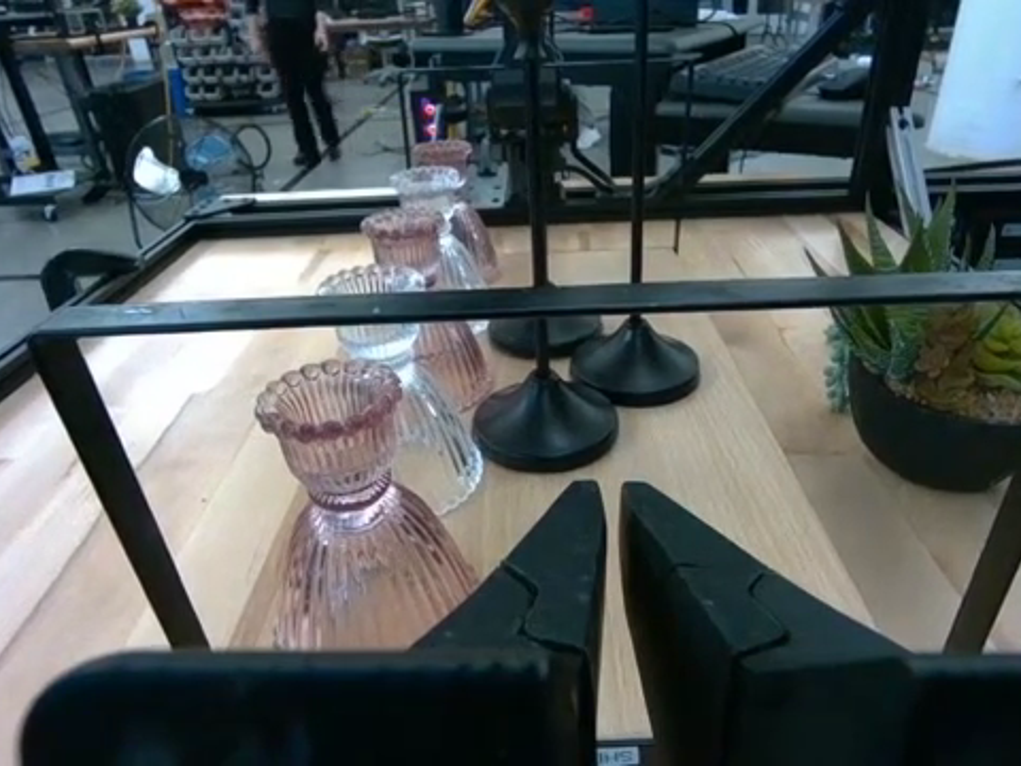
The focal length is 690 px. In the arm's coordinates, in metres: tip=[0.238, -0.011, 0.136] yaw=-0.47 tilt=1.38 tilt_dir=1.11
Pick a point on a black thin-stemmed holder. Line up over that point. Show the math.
Black thin-stemmed holder: at (545, 424)
Going straight down, the gripper lands: below the picture
Error right in the picture ≈ -0.018 m
Error up in the picture ≈ 0.225 m
Picture right, in the arm's axes = (cos(yaw), sin(yaw)) = (cos(-0.47), sin(-0.47)) = (0.892, -0.453)
Picture up, in the arm's axes = (-sin(yaw), cos(yaw)) = (0.453, 0.892)
Move = error right × picture right + error up × picture up = -0.018 × (0.892, -0.453) + 0.225 × (0.453, 0.892) = (0.086, 0.209) m
Target = tip + move = (0.238, -0.011) + (0.086, 0.209) = (0.324, 0.198) m
Length of the move = √(0.086² + 0.209²) = 0.226 m
Lined up already (within 0.02 m)? 0.226 ≥ 0.02, so no
